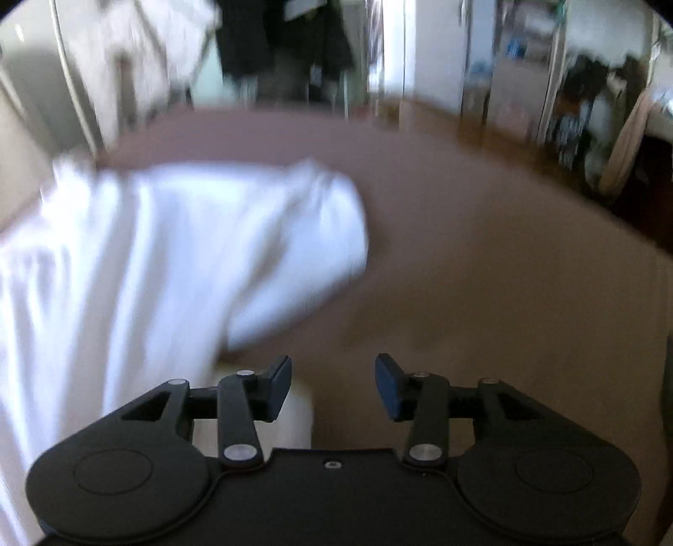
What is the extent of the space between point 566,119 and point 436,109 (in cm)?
125.8

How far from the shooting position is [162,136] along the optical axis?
0.56m

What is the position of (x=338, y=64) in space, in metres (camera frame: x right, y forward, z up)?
(0.044, 1.485, 1.319)

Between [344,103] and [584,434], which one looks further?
[344,103]

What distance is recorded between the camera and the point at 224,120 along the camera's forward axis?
1.829 feet

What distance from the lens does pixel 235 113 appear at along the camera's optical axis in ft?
1.91

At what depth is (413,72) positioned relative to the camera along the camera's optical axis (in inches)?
105.53

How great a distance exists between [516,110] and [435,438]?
3.21 metres

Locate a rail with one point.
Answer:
(71, 82)

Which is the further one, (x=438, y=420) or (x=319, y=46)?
(x=319, y=46)

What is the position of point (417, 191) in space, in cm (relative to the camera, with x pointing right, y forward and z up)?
(9.6, 32.9, 11.2)

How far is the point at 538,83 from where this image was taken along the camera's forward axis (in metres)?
1.89

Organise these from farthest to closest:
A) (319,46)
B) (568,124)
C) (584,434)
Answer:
(568,124)
(319,46)
(584,434)

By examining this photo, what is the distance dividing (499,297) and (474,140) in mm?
2293

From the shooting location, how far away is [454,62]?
232.0cm

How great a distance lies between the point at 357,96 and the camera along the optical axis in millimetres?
1995

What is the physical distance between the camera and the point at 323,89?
65.06 inches

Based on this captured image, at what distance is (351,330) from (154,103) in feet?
3.96
